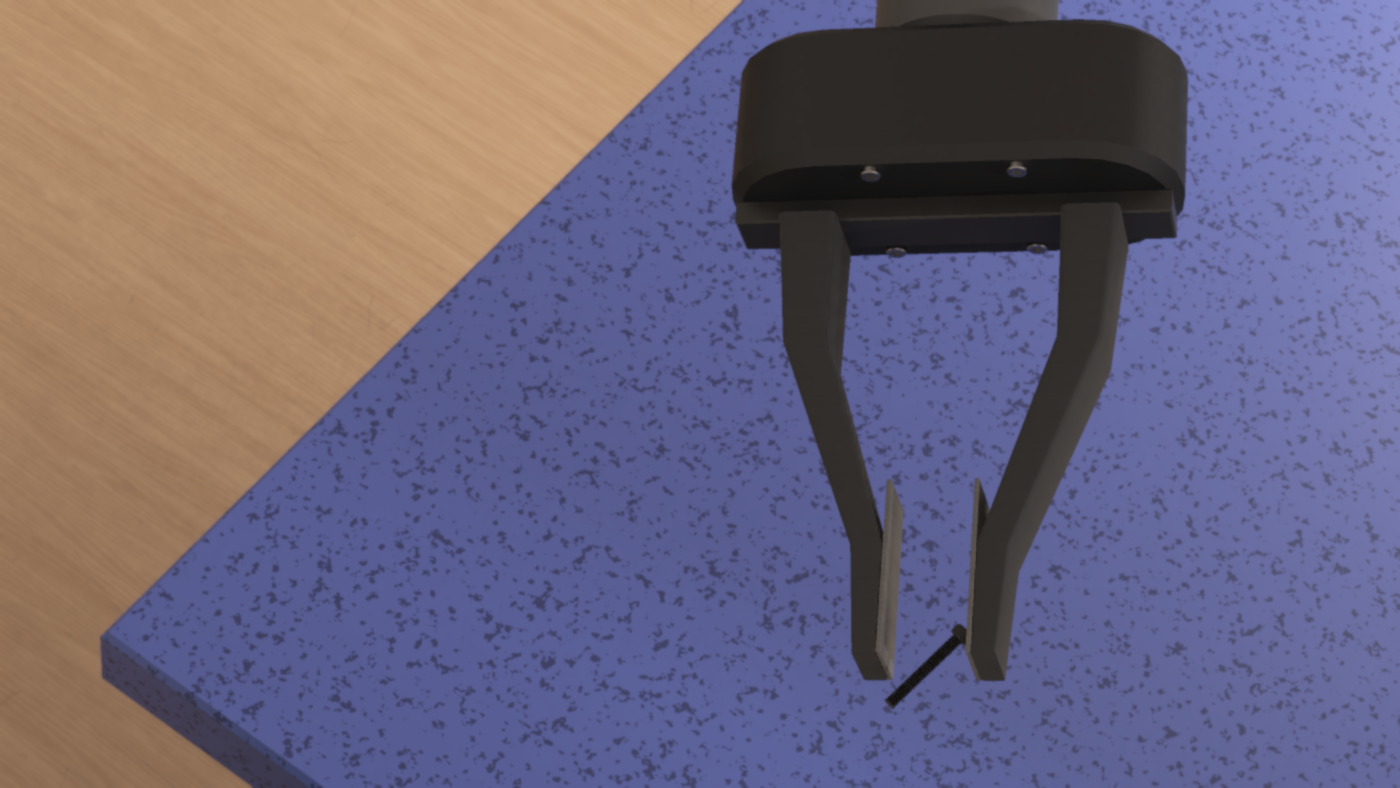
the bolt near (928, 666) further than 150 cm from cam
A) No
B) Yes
A
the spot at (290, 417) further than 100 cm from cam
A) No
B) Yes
B
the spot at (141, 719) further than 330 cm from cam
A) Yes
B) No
B
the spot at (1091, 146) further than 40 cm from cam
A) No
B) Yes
B
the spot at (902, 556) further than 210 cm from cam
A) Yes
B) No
B
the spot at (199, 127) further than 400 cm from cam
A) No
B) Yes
A
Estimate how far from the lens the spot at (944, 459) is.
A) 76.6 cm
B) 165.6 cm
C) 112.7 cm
C
